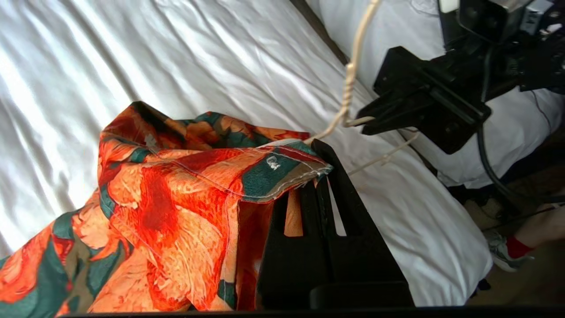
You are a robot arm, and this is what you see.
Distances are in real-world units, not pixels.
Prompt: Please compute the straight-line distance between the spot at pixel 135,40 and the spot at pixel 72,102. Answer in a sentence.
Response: The actual distance between the spot at pixel 135,40 and the spot at pixel 72,102 is close to 5.6 in.

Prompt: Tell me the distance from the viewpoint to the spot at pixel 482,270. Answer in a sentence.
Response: The spot at pixel 482,270 lies at roughly 20.4 in from the camera.

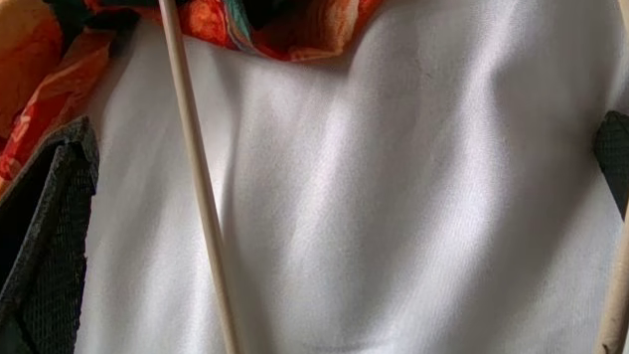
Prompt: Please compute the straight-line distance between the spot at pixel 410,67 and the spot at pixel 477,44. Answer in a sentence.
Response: The actual distance between the spot at pixel 410,67 and the spot at pixel 477,44 is close to 0.6 in.

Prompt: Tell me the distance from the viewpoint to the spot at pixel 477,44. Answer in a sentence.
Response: The spot at pixel 477,44 lies at roughly 4.8 in from the camera.

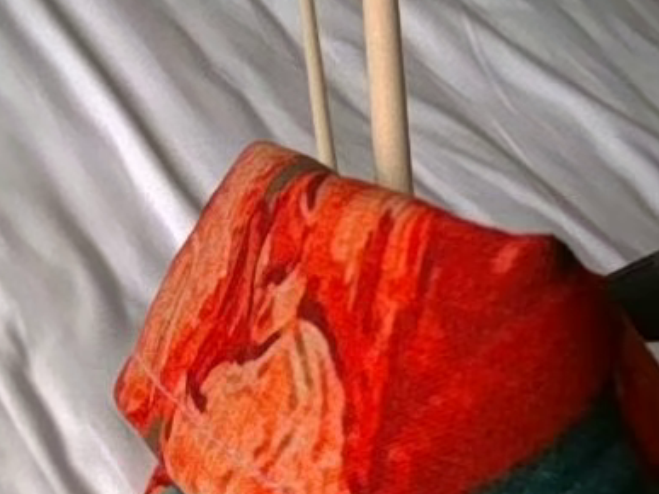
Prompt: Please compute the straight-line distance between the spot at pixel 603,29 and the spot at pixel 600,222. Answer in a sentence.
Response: The actual distance between the spot at pixel 603,29 and the spot at pixel 600,222 is close to 6.8 in.

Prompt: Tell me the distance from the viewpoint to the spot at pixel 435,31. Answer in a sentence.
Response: The spot at pixel 435,31 lies at roughly 28.0 in from the camera.

